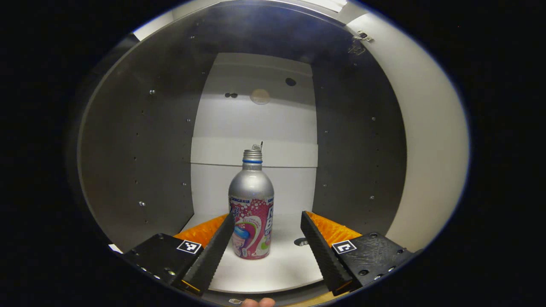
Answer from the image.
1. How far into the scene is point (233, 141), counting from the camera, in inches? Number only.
11.6
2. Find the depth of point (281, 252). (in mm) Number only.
167
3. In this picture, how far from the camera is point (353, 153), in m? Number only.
0.217
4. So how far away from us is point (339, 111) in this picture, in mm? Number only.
252
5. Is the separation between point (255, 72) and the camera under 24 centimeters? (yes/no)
no
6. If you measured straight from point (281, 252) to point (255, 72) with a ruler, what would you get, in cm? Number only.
46.6
